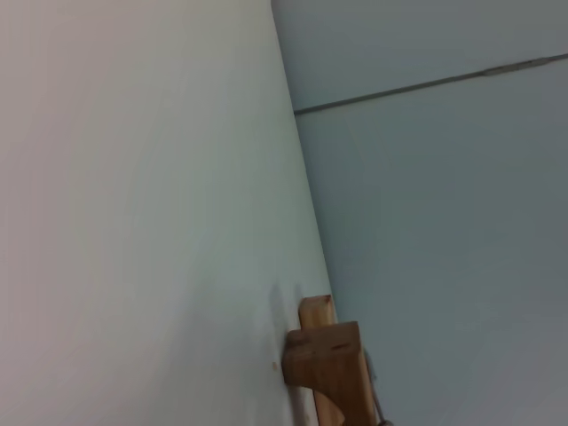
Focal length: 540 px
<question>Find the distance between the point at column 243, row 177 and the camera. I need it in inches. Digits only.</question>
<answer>7.8</answer>
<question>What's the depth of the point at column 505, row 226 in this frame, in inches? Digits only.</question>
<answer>18.9</answer>
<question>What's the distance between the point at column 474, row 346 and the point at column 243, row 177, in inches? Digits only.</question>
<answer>16.1</answer>
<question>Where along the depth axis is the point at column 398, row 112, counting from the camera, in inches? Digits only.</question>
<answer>17.8</answer>
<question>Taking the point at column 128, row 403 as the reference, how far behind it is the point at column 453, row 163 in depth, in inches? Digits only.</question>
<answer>14.9</answer>
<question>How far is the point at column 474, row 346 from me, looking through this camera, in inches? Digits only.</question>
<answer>20.7</answer>
